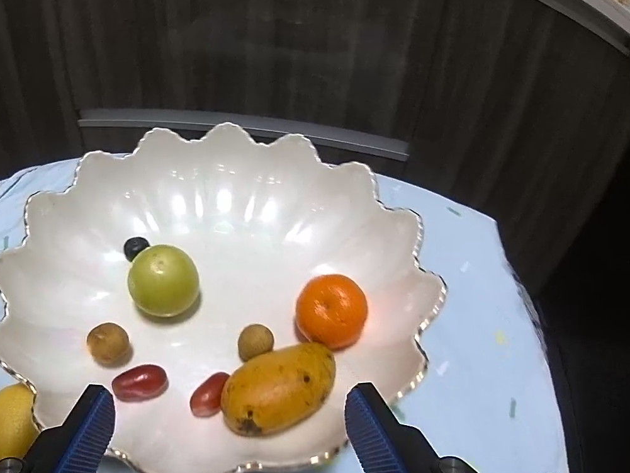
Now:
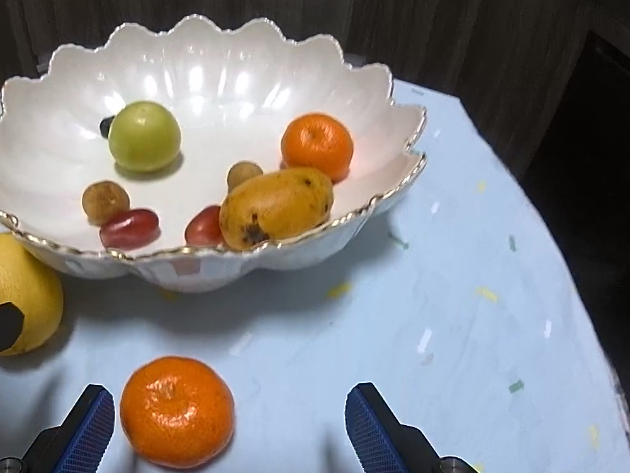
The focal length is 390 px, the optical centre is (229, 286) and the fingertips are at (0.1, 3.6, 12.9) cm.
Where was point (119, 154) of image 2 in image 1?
[136, 297]
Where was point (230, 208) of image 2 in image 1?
[230, 398]
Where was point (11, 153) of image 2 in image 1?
[33, 283]
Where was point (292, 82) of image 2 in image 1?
[319, 216]
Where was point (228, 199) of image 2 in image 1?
[231, 383]
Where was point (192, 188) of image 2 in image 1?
[206, 342]
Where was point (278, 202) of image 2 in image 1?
[274, 400]
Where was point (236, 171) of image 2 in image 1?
[247, 337]
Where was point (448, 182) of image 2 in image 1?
[466, 332]
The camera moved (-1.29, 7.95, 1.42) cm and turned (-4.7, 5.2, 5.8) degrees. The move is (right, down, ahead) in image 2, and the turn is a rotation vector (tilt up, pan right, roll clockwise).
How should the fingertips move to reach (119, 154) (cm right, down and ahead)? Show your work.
Match in image 1: (136, 297)
Lens distortion: too large to triangulate
Depth by eye ≈ 23.0 cm
Right of the camera ≈ -7.0 cm
Down from the camera ≈ -8.3 cm
From the fingertips = (right, down, depth) - fingertips = (-7.0, -8.3, 23.0) - (0.1, 3.6, 12.9) = (-7.1, -11.9, 10.1) cm
Between the fingers? no
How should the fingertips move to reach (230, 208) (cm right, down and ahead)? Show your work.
Match in image 1: (230, 398)
Lens distortion: small
Corrected for the turn = (230, 398) rotated by (4.7, -5.2, -5.8) degrees = (204, 365)
Disparity in y = 365 - 208 = 157 px
Pixels from centre = 365 - 286 = 79 px
Depth = (focal length * move down - pixels from centre * move ahead) / disparity = (390 * 7.95 - 79 * 1.42) / 157 = (3100.5 - 112.18) / 157 = 2988.32 / 157 = 19.0 cm
Right of the camera = (x - centre x) * depth / focal length = (230 - 229) * 19.0 / 390 = 0.0 cm
Down from the camera = (y - centre y) * depth / focal length = (208 - 286) * 19.0 / 390 = -3.8 cm
From the fingertips = (right, down, depth) - fingertips = (0.0, -3.8, 19.0) - (0.1, 3.6, 12.9) = (-0.1, -7.4, 6.1) cm
Between the fingers? no
